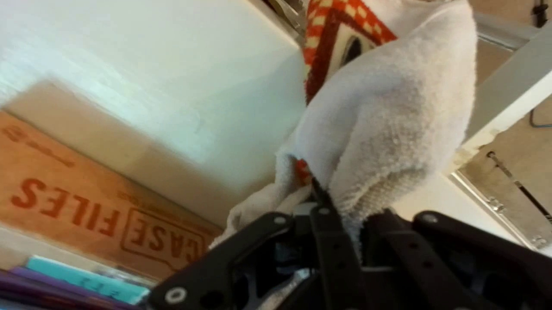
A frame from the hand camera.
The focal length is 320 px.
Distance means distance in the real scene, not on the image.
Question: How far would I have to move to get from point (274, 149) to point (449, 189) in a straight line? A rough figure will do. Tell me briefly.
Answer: From point (274, 149) to point (449, 189) it is 12 centimeters.

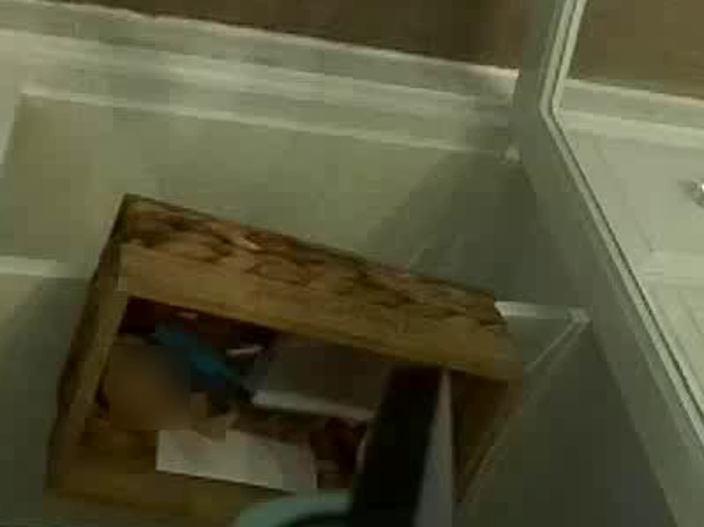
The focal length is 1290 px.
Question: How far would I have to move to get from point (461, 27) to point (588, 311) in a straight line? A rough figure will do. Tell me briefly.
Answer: From point (461, 27) to point (588, 311) it is 47 centimeters.

